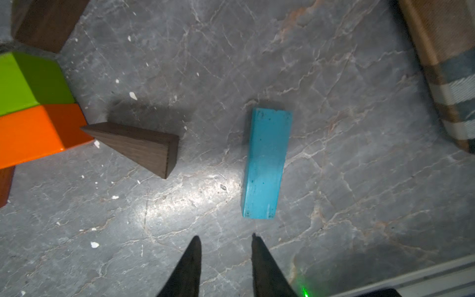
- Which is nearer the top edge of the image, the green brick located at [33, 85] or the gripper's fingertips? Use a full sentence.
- The green brick located at [33, 85] is closer to the top edge than the gripper's fingertips.
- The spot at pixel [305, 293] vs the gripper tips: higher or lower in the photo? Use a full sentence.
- The spot at pixel [305, 293] is lower in the photo.
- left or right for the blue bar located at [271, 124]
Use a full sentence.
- For alignment with the blue bar located at [271, 124], the direction of travel is right.
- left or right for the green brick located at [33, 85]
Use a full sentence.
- For alignment with the green brick located at [33, 85], the direction of travel is left.
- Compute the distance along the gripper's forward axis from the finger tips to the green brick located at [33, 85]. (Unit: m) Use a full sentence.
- The axial distance from the jaws to the green brick located at [33, 85] is 0.045m.
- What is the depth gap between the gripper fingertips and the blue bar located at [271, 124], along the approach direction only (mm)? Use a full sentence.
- Ignoring sideways offset, the blue bar located at [271, 124] is ahead of the fingertips along the gripper's axis by 61mm.
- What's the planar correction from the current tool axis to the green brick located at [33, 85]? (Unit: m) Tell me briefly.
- It's 0.123m left and 0.075m up in the gripper's frame.
